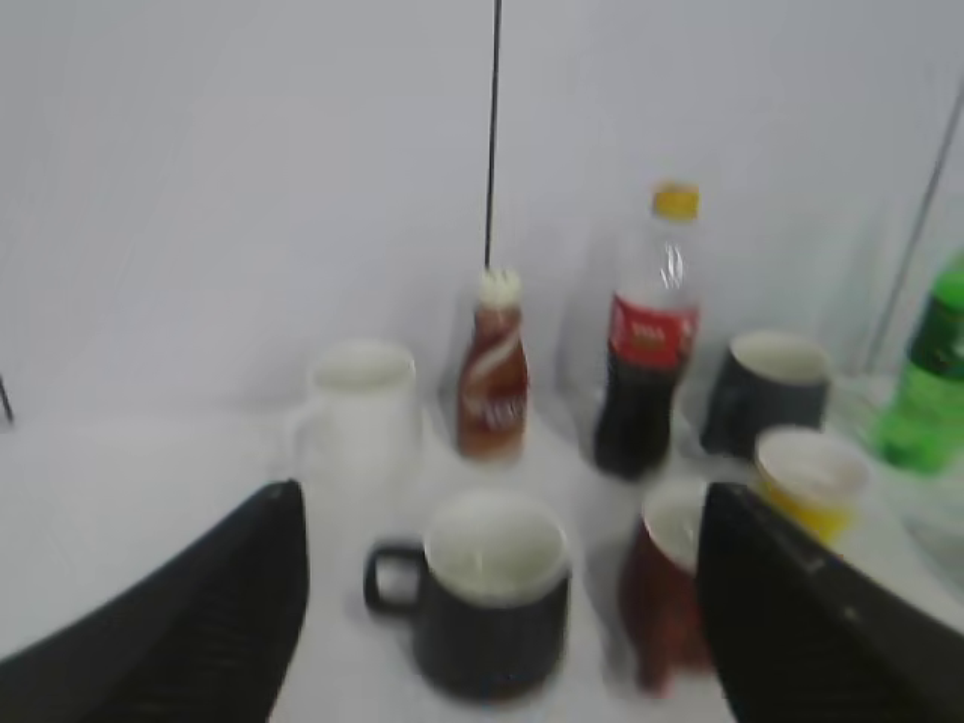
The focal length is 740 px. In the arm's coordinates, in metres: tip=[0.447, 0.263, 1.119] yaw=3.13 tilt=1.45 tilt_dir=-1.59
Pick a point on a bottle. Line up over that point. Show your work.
Bottle: pixel (654, 317)
Where the gripper would land: below the image
Gap right in the image ≈ 0.122 m
Gap up in the image ≈ 0.367 m
Image right, in the arm's axes = (cos(yaw), sin(yaw)) = (cos(3.13), sin(3.13)) = (-1.000, 0.012)
Image up, in the arm's axes = (-sin(yaw), cos(yaw)) = (-0.012, -1.000)
Move = gap right × image right + gap up × image up = 0.122 × (-1.000, 0.012) + 0.367 × (-0.012, -1.000) = (-0.126, -0.366) m
New position = tip + move = (0.447, 0.263) + (-0.126, -0.366) = (0.321, -0.103) m
Length of the move = √((-0.126)² + (-0.366)²) = 0.387 m
Lined up already (within 0.02 m)? 0.387 ≥ 0.02, so no
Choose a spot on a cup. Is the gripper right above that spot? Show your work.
Cup: pixel (487, 610)
Where the gripper would land: below the image
Gap right in the image ≈ 0.011 m
Gap up in the image ≈ 0.174 m
Image right, in the arm's axes = (cos(yaw), sin(yaw)) = (cos(3.13), sin(3.13)) = (-1.000, 0.012)
Image up, in the arm's axes = (-sin(yaw), cos(yaw)) = (-0.012, -1.000)
Move = gap right × image right + gap up × image up = 0.011 × (-1.000, 0.012) + 0.174 × (-0.012, -1.000) = (-0.013, -0.174) m
New position = tip + move = (0.447, 0.263) + (-0.013, -0.174) = (0.434, 0.089) m
Length of the move = √((-0.013)² + (-0.174)²) = 0.174 m
Lined up (within 0.02 m)? 0.174 ≥ 0.02, so no
